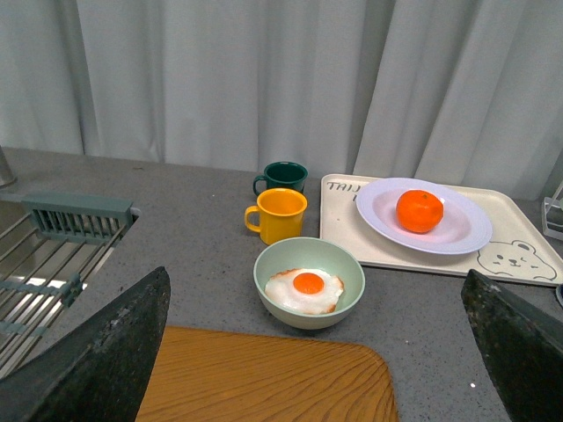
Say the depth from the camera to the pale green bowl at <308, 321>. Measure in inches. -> around 14.9in
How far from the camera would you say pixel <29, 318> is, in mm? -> around 468mm
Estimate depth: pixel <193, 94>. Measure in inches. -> around 27.0in
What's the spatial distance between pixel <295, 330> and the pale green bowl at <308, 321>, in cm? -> around 5.2cm
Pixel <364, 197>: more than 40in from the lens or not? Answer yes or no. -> no
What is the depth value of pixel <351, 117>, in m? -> around 0.677m
